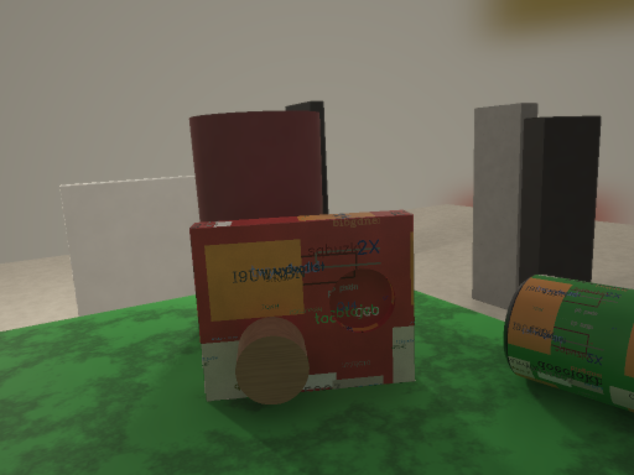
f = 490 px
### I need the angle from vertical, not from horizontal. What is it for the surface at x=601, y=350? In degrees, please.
14°.

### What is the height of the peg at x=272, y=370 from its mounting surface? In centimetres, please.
3.4 cm.

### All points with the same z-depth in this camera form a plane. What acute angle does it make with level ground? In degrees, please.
79°.

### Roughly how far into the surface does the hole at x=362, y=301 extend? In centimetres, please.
0.9 cm.

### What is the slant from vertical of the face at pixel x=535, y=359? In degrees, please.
13°.

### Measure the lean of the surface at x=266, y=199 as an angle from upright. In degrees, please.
1°.

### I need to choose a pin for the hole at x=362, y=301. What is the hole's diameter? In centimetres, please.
4.6 cm.

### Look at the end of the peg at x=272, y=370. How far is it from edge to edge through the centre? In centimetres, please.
4.6 cm.

